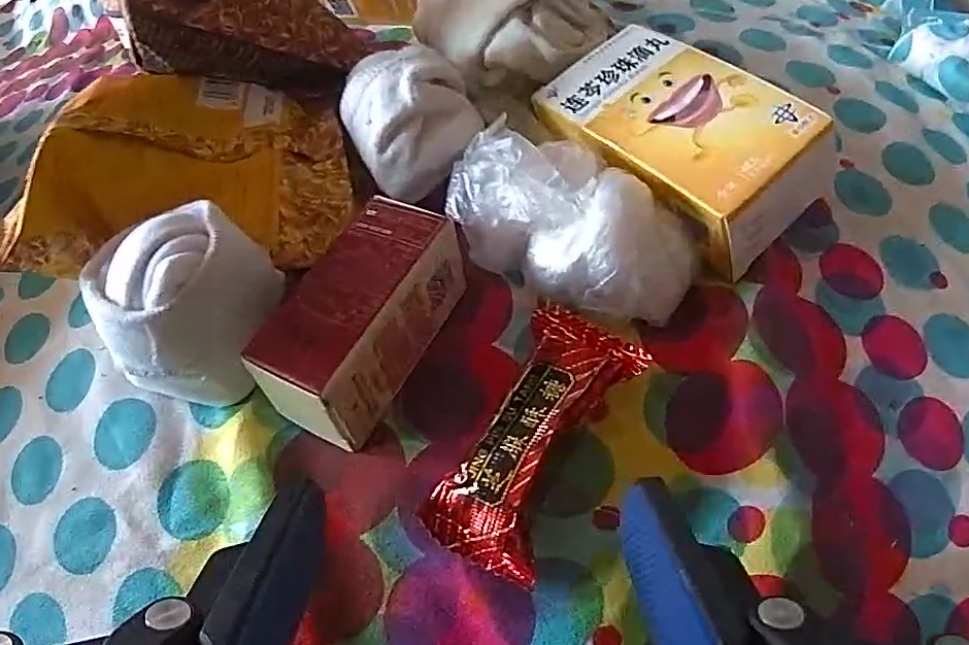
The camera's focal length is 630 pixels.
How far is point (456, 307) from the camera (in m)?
0.187
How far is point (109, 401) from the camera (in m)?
0.179
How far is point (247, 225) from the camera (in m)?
0.199
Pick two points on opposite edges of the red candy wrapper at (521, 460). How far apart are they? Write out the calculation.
Physical span ≈ 6.4 cm
Edge pixels: (469, 560), (594, 324)
Span in the image = sqrt((594 - 469)^2 + (560 - 324)^2) = 267 px
